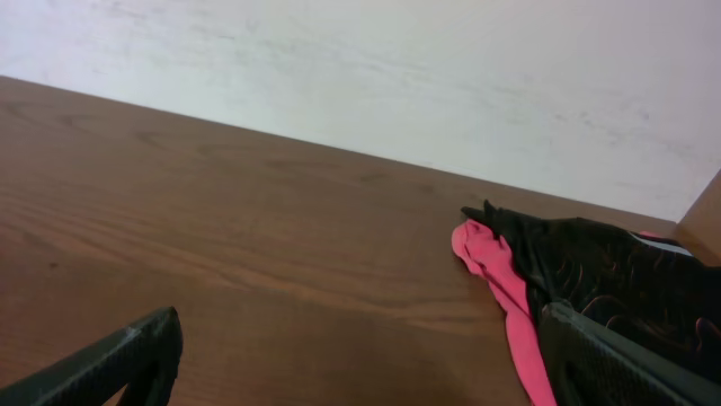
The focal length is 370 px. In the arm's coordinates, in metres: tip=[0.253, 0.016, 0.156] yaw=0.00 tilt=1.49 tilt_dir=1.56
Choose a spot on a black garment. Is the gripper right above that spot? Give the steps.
Black garment: pixel (642, 288)
Going straight down, the gripper lands: below the picture
Error right in the picture ≈ 0.340 m
Error up in the picture ≈ 0.238 m
Picture right, in the arm's axes = (cos(yaw), sin(yaw)) = (cos(0.00), sin(0.00)) = (1.000, 0.000)
Picture up, in the arm's axes = (-sin(yaw), cos(yaw)) = (0.000, 1.000)
Move = error right × picture right + error up × picture up = 0.340 × (1.000, 0.000) + 0.238 × (0.000, 1.000) = (0.340, 0.238) m
Target = tip + move = (0.253, 0.016) + (0.340, 0.238) = (0.593, 0.254) m
Distance to move = √(0.340² + 0.238²) = 0.415 m
Lined up (within 0.02 m)? 0.415 ≥ 0.02, so no
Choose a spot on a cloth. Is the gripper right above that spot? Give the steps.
Cloth: pixel (484, 253)
Going straight down, the gripper lands: below the picture
Error right in the picture ≈ 0.162 m
Error up in the picture ≈ 0.256 m
Picture right, in the arm's axes = (cos(yaw), sin(yaw)) = (cos(0.00), sin(0.00)) = (1.000, 0.000)
Picture up, in the arm's axes = (-sin(yaw), cos(yaw)) = (0.000, 1.000)
Move = error right × picture right + error up × picture up = 0.162 × (1.000, 0.000) + 0.256 × (0.000, 1.000) = (0.162, 0.256) m
Target = tip + move = (0.253, 0.016) + (0.162, 0.256) = (0.415, 0.272) m
Distance to move = √(0.162² + 0.256²) = 0.303 m
Lined up (within 0.02 m)? 0.303 ≥ 0.02, so no
